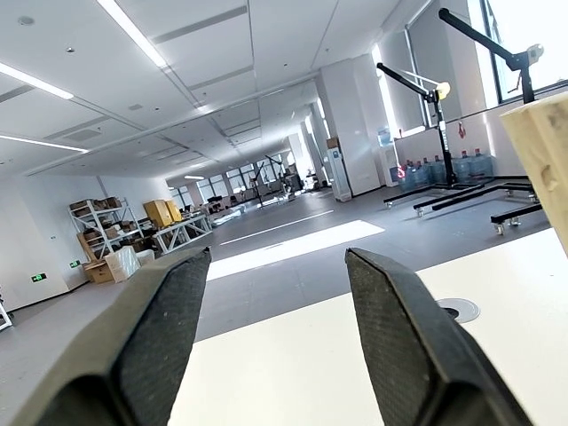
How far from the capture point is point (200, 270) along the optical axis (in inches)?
3.50

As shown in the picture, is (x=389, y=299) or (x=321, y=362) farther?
(x=321, y=362)

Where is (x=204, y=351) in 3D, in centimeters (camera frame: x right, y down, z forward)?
(-13.4, 20.3, 45.9)

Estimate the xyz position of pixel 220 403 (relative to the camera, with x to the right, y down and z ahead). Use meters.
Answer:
(-0.078, 0.212, 0.335)

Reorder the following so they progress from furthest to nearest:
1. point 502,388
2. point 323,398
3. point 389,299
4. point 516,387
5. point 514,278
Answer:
point 514,278, point 323,398, point 516,387, point 389,299, point 502,388

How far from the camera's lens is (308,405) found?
292 mm

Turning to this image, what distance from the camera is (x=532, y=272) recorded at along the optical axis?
38.2cm

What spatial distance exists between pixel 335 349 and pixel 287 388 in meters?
0.081

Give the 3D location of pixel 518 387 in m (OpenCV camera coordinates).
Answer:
(0.208, 0.137, 0.236)

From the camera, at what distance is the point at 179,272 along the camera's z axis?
0.074 m

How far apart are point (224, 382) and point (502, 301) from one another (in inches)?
14.95

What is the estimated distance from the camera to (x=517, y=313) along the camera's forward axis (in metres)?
0.318

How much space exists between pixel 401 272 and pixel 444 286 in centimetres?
41.5

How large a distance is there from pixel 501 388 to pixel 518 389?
275 mm

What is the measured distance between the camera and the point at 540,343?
0.882ft

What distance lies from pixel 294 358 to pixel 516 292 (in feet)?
1.004

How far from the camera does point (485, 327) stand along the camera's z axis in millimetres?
314

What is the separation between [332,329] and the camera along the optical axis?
15.98 inches

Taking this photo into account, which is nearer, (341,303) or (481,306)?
(481,306)

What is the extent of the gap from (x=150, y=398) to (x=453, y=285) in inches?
17.99

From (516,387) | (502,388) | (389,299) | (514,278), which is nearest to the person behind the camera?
(502,388)

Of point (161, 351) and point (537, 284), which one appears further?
point (537, 284)

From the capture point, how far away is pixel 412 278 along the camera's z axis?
0.069 m
